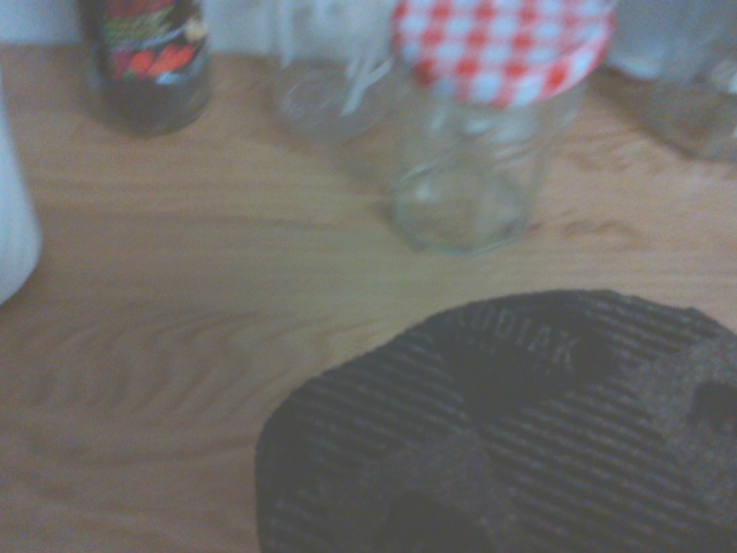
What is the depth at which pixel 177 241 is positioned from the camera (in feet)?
0.790

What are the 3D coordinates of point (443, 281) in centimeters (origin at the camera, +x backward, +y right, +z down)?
(-23.2, 2.5, 0.4)

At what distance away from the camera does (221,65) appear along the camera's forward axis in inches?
11.41

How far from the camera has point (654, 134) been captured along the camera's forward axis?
0.889ft

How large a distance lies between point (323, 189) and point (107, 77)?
0.086m

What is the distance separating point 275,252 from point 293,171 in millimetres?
37

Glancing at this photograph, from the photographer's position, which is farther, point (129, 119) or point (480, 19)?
point (129, 119)

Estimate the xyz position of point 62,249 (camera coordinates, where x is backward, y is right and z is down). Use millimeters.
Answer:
(-239, -104, -7)

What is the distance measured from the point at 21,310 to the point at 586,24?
0.189 metres

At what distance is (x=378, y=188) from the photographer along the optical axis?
255 mm

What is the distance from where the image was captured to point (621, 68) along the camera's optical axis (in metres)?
0.288

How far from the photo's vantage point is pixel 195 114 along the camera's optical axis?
10.62 inches

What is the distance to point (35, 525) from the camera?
0.185 meters

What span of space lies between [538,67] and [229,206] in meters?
0.121

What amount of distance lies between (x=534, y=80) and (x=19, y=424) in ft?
0.562

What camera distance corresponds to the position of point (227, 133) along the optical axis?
10.63 inches

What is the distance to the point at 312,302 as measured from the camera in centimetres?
22.7

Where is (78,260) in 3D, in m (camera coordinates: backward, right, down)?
(-0.236, -0.098, -0.003)

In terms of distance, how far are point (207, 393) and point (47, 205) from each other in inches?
3.83
